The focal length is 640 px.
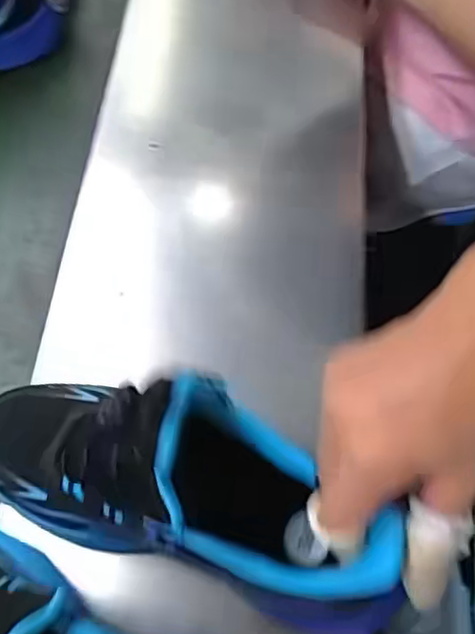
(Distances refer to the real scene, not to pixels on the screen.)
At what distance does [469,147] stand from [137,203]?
341 millimetres

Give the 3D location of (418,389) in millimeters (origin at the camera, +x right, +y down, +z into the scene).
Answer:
(72, 29, 256)

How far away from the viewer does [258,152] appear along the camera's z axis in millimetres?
583

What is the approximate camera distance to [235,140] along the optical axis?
0.583 m

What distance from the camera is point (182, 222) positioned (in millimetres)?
508

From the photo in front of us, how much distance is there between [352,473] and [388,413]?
0.028 metres

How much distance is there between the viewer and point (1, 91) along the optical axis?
1.995 ft

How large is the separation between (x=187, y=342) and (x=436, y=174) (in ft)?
1.157

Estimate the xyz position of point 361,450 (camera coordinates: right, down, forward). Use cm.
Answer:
(5.0, 5.3, 25.6)

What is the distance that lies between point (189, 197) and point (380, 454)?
32.4 centimetres

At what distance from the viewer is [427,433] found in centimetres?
25.4

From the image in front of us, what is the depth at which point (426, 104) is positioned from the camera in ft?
2.081

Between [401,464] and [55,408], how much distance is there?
0.732ft

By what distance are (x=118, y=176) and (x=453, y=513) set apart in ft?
1.407

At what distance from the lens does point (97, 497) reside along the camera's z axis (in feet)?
1.094

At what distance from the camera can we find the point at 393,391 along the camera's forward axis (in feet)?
0.844

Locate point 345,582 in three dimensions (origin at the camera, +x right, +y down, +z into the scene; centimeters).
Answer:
(4.9, 12.0, 29.0)

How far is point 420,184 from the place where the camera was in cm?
67.4
